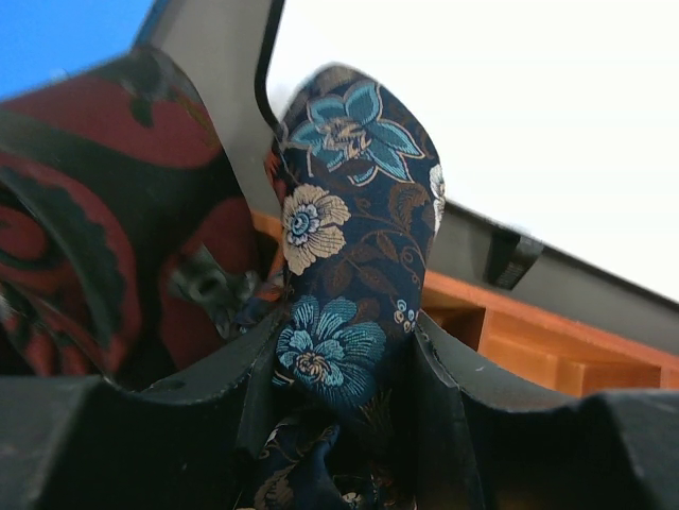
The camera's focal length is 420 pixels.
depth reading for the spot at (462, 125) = 18.0 cm.
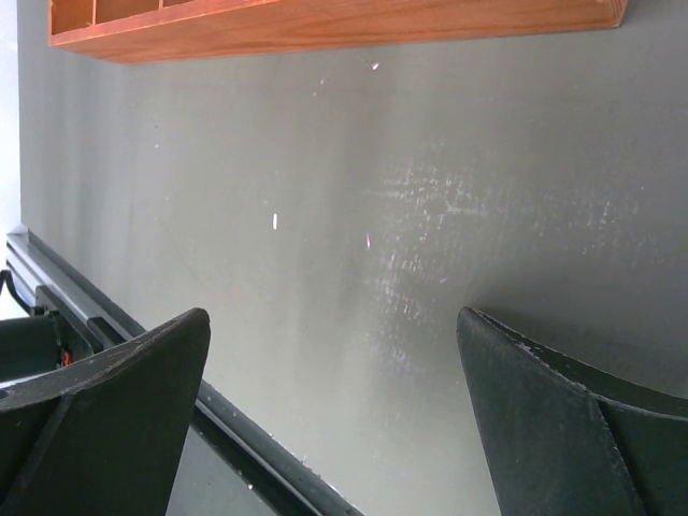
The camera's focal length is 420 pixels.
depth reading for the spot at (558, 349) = 13.2 cm.
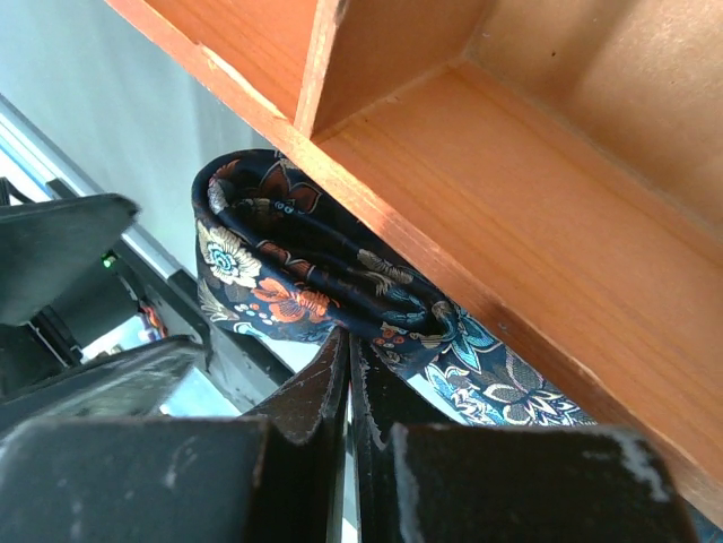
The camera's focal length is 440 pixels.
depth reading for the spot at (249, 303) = 13.0 cm.
